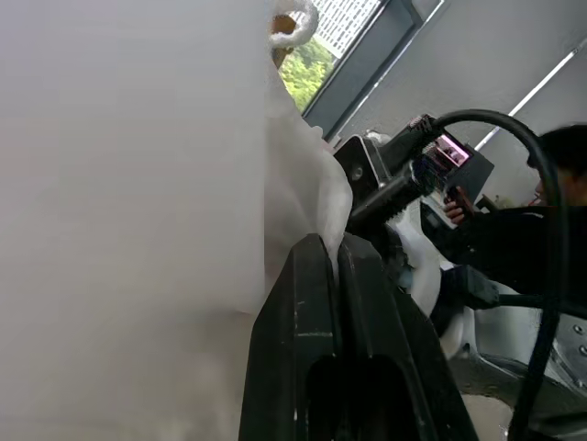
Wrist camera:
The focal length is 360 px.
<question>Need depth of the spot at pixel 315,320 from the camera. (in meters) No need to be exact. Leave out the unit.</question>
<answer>0.06</answer>
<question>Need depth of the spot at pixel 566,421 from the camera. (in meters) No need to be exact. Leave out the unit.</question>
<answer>0.20</answer>
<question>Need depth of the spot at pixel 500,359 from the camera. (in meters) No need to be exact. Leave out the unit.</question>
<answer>0.21</answer>
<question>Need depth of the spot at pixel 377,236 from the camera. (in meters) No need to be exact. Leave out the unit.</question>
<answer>0.15</answer>
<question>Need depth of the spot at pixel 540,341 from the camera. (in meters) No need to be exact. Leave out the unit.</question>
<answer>0.17</answer>
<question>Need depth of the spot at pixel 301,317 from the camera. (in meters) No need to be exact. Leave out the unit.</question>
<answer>0.06</answer>
